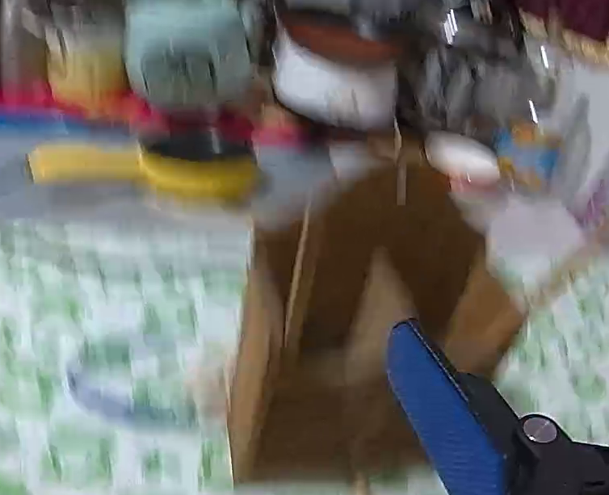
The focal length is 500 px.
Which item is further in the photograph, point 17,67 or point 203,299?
point 17,67

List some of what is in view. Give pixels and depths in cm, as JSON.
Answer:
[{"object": "holder", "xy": [357, 324], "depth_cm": 29.0}]

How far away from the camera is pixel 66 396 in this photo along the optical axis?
0.982ft

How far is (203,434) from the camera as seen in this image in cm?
30.7

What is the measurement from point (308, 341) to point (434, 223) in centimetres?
9.8

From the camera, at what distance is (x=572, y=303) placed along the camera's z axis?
510 mm

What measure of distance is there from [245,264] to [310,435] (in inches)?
9.74

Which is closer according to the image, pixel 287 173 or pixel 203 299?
pixel 203 299

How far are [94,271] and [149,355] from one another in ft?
0.395

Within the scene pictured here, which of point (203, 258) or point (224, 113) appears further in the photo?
point (224, 113)

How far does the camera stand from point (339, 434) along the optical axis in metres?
0.264

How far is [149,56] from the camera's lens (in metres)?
0.709

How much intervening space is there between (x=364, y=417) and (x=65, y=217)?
396 mm

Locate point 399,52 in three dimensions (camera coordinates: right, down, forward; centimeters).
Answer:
(17.1, -31.8, 78.1)

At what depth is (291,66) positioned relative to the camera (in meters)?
0.812

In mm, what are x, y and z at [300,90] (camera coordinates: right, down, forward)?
(-2, -260, 807)

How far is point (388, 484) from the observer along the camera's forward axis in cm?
29.9

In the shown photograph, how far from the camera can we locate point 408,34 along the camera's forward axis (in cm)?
83.0
